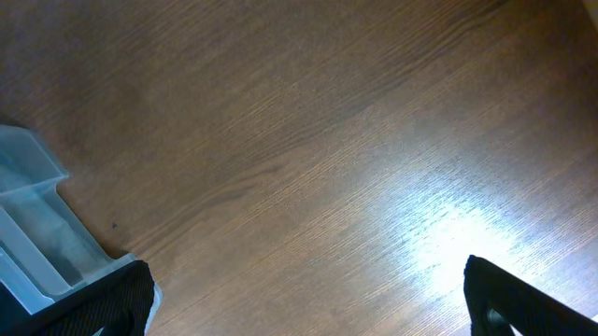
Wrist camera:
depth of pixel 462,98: 13.3 inches
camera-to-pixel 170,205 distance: 12.9 inches
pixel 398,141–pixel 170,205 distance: 10.2 inches
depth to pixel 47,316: 2.5 inches
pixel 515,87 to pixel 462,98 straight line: 2.5 inches
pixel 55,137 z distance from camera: 12.3 inches
